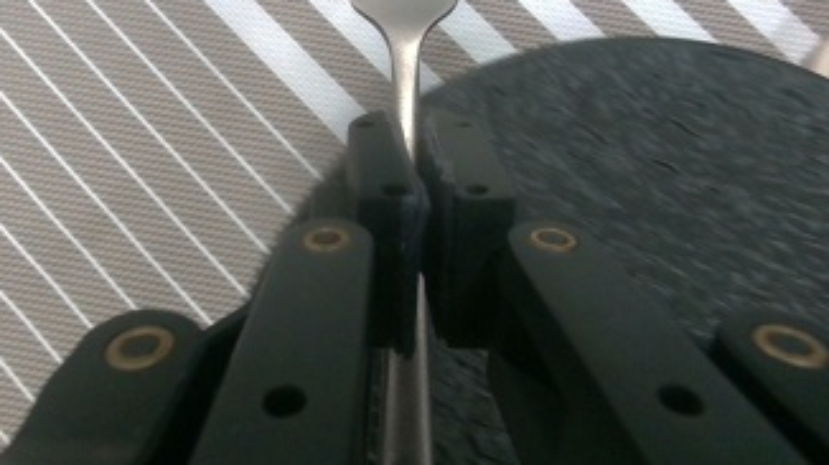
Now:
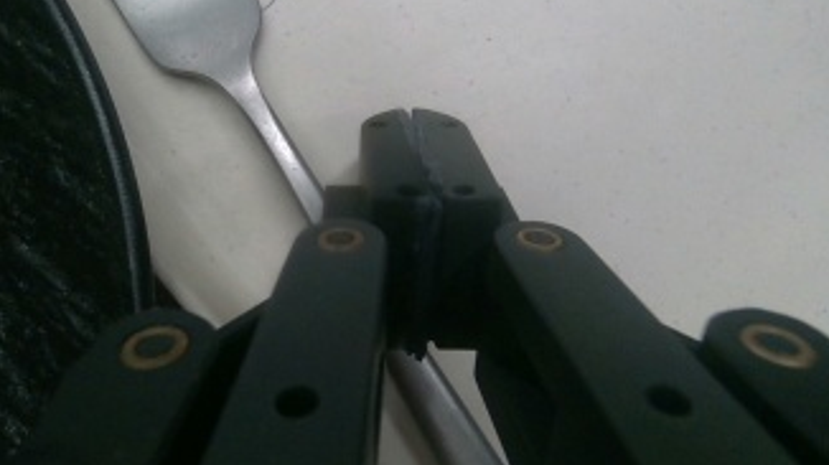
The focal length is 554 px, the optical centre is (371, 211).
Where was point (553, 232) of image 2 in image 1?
on the gripper
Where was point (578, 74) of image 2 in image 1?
out of view
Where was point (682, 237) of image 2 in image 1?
out of view
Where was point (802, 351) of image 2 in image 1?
on the gripper
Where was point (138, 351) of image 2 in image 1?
on the gripper
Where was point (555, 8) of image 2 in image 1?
out of view
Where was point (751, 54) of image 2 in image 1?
out of view
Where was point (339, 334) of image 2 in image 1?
on the gripper
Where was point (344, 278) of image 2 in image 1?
on the gripper
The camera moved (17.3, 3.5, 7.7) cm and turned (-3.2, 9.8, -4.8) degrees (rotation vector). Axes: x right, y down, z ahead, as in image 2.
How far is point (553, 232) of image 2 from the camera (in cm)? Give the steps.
In image 1: it moves with the camera, so can't triangulate
Depth ≈ 8.0 cm
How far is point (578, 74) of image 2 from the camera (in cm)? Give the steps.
In image 1: out of view, so can't triangulate
Depth ≈ 11.8 cm
